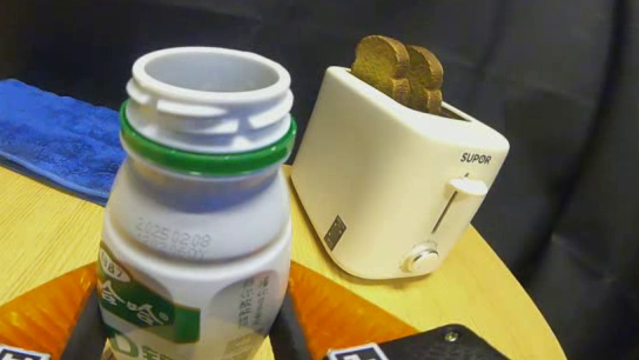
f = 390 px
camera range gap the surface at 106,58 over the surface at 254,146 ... 315 mm.
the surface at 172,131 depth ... 67 mm.
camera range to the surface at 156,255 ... 80 mm.
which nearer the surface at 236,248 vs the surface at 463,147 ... The surface at 236,248.
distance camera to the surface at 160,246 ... 78 mm.
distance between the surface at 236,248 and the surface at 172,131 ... 35 mm.
